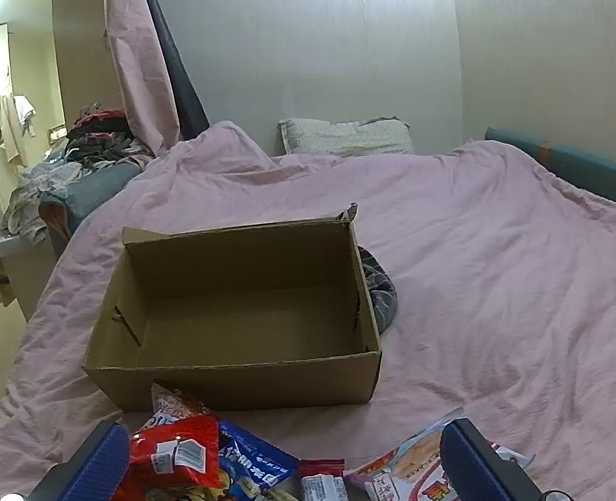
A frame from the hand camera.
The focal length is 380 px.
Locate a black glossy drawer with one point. I'd need a view that shows the black glossy drawer, and this one doesn't.
The surface at (138,314) to the surface at (108,325), how far (mm)? Roughly 78 mm.
What's the camera's distance to the red bag at pixel (178,453) (mm)? Roughly 196 mm.
Point to a pink bed cover, then give the depth in mm. (545,307), 463 mm
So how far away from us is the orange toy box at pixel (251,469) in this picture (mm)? I can't find the orange toy box in this picture.
What depth does the camera see the surface at (480,103) at (mm)? Roughly 1642 mm.
